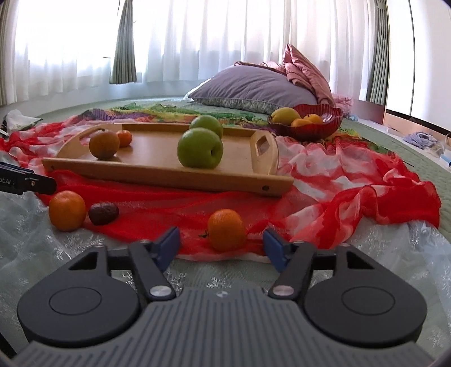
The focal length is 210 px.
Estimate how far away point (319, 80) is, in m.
0.90
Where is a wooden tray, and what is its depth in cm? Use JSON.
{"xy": [157, 172], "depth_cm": 23.4}
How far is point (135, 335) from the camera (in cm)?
3.6
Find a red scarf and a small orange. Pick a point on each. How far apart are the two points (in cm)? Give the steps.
Red scarf: at (351, 180), depth ≈ 28.1 cm
Small orange: at (226, 230), depth ≈ 14.7 cm
Difference in the image plane ≈ 19.8 cm
Depth difference = 28.1 - 14.7 = 13.4 cm
Total distance = sqrt(difference in the image plane^2 + depth difference^2) = sqrt(19.8^2 + 13.4^2) = 23.9 cm
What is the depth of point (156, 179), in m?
0.24
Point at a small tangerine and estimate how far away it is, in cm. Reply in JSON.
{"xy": [124, 138], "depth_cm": 34.0}
